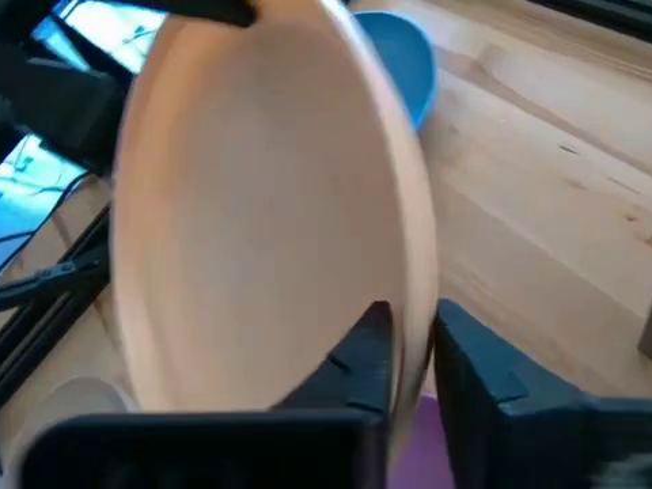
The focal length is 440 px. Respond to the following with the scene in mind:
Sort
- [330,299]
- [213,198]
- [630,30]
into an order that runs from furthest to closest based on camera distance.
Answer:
[630,30] > [213,198] > [330,299]

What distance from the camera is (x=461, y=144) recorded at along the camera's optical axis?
375 mm

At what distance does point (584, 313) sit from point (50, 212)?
0.675 meters

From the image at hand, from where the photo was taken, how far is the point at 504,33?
390mm

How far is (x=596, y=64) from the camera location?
337 mm

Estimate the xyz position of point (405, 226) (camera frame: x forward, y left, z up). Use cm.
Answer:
(8.4, -1.6, 0.4)

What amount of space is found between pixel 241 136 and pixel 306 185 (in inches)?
1.69

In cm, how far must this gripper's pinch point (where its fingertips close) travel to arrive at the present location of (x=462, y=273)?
24.5

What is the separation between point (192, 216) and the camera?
0.188m

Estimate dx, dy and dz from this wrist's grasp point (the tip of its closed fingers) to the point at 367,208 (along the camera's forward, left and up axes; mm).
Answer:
(4, 11, 28)

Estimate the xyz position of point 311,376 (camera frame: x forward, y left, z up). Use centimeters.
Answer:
(6.8, 0.2, -2.0)

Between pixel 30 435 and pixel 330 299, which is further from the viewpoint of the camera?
pixel 30 435

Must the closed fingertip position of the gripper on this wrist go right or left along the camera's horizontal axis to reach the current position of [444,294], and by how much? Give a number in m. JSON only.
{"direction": "right", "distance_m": 0.072}

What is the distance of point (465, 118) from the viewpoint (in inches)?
14.99

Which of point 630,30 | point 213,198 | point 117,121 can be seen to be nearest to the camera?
point 213,198

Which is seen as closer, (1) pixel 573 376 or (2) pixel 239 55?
(2) pixel 239 55

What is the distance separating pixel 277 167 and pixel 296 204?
1.6 cm

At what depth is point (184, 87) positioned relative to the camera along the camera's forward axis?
0.184m

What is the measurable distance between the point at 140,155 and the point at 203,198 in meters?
0.044

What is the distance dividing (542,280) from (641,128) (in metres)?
0.137

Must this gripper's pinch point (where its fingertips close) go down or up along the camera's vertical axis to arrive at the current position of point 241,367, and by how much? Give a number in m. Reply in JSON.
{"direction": "down", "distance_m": 0.025}

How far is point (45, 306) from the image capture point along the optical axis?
0.556 metres

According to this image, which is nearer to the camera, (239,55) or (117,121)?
(239,55)

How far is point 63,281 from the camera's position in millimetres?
505

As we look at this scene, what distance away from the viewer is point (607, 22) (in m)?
0.339

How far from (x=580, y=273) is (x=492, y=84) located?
0.187 meters

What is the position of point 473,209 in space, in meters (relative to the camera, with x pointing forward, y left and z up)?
(0.350, -0.121, 0.028)
